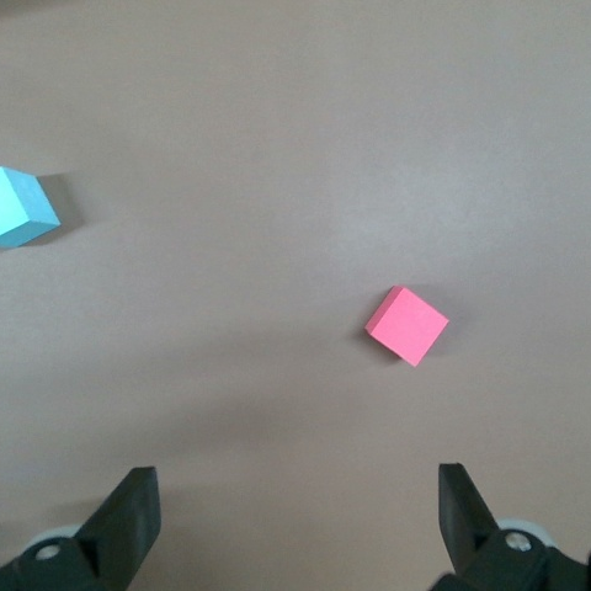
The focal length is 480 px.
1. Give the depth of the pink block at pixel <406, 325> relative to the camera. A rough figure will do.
0.49 m.
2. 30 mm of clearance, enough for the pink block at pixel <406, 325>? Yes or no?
No.
